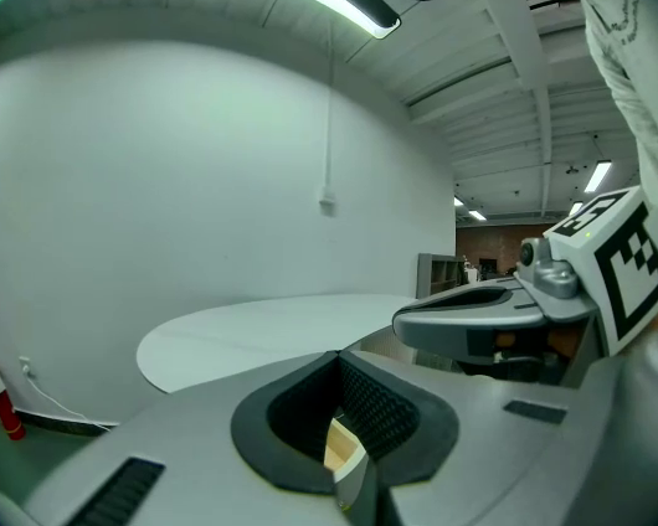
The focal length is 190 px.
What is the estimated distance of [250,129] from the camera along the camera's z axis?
79.5cm

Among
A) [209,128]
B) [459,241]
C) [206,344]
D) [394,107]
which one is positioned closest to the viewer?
[206,344]

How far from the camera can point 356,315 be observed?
0.719m

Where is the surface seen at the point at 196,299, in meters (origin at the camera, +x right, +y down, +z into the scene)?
(-0.585, 0.164, 0.727)

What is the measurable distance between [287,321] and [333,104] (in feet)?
4.446

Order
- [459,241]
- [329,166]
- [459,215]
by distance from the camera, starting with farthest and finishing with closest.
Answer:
[459,241], [459,215], [329,166]

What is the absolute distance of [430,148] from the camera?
1719 mm

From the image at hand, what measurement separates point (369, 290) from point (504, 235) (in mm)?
6020

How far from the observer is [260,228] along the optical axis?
2.857 ft

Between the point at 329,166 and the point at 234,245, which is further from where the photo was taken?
the point at 329,166

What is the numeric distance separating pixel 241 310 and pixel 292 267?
0.352 metres

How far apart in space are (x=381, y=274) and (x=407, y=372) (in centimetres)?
131.6

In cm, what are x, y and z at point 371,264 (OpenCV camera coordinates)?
(29.6, 1.3, 127.6)

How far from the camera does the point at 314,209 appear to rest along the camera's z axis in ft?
3.355

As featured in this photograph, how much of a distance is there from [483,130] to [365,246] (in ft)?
7.209

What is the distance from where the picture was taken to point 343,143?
3.605 ft

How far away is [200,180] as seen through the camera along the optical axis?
27.77 inches

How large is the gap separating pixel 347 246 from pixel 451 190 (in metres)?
1.836

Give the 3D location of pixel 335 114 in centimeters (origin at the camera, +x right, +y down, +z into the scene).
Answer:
(4.2, -99.3, 105.5)

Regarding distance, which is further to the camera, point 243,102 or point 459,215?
point 459,215

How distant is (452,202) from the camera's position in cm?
202.0

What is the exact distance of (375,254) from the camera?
50.85 inches

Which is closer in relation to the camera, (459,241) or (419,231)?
(419,231)
